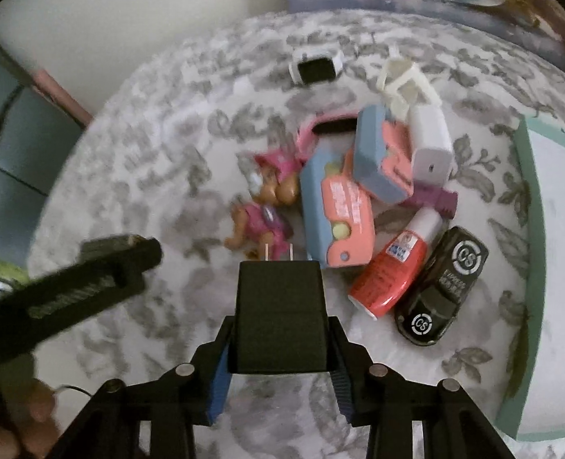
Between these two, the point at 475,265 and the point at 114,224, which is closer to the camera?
the point at 475,265

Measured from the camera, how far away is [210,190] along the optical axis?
0.704ft

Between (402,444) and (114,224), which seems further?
(114,224)

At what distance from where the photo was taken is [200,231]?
200 mm

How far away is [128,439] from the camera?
0.142ft

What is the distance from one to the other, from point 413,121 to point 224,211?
155mm

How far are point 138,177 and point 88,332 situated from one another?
0.195 meters

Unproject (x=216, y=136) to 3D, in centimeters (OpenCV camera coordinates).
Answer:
(-6.8, -9.9, 24.4)

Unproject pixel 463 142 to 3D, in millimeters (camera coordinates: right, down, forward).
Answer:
(145, -74, 156)

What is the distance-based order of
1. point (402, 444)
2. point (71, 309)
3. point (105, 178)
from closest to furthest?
point (402, 444) → point (71, 309) → point (105, 178)

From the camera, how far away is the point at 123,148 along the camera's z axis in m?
0.324

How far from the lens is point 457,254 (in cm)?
10.8

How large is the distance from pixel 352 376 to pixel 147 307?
7.35 inches

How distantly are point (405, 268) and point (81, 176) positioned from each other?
1.741ft

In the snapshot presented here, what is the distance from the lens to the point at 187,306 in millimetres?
176

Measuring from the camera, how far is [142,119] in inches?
13.40

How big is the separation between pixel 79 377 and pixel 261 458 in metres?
0.244

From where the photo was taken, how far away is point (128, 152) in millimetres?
309

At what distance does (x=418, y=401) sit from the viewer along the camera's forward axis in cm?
5.7

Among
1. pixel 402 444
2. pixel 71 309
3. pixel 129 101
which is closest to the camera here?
pixel 402 444

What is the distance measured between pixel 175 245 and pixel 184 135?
14.2 centimetres

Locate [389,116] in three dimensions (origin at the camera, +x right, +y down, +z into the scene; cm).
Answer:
(7.4, -8.0, 15.2)
